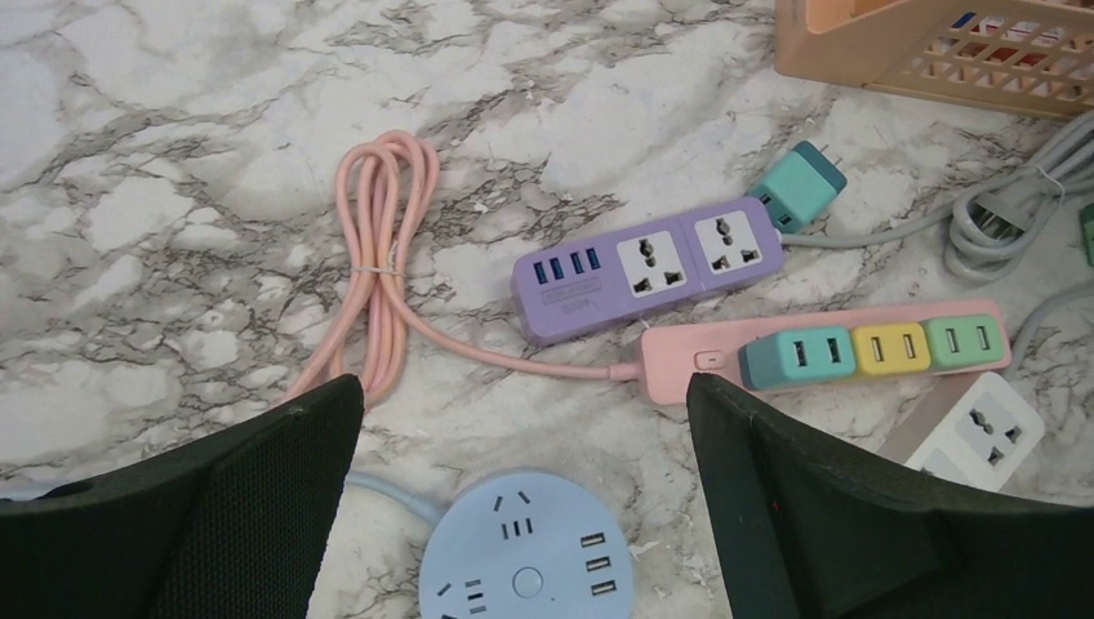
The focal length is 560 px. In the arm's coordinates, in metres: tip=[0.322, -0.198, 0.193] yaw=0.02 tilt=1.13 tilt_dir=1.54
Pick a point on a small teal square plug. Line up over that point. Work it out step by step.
Small teal square plug: at (795, 357)
Going straight down, the gripper lands at: (501, 424)
Gap right in the picture ≈ 0.140 m
Gap up in the picture ≈ 0.028 m
Picture right, in the arm's axes = (cos(yaw), sin(yaw)) = (cos(0.02), sin(0.02)) = (1.000, 0.020)
Picture up, in the arm's axes = (-sin(yaw), cos(yaw)) = (-0.020, 1.000)
Move = gap right * picture right + gap up * picture up = 0.140 * (1.000, 0.020) + 0.028 * (-0.020, 1.000) = (0.139, 0.031) m
Target = tip + move = (0.322, -0.198) + (0.139, 0.031) = (0.461, -0.167) m
Distance to move = sqrt(0.139^2 + 0.031^2) = 0.142 m
Lined up before moving (within 0.02 m)? 0.142 >= 0.02, so no
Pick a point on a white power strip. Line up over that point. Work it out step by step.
White power strip: at (966, 437)
Going straight down, the gripper lands at: (501, 424)
Gap right in the picture ≈ 0.265 m
Gap up in the picture ≈ -0.009 m
Picture right, in the arm's axes = (cos(yaw), sin(yaw)) = (cos(0.02), sin(0.02)) = (1.000, 0.020)
Picture up, in the arm's axes = (-sin(yaw), cos(yaw)) = (-0.020, 1.000)
Move = gap right * picture right + gap up * picture up = 0.265 * (1.000, 0.020) + (-0.009) * (-0.020, 1.000) = (0.265, -0.004) m
Target = tip + move = (0.322, -0.198) + (0.265, -0.004) = (0.587, -0.202) m
Distance to move = sqrt(0.265^2 + (-0.004)^2) = 0.265 m
Lined up before moving (within 0.02 m)? 0.265 >= 0.02, so no
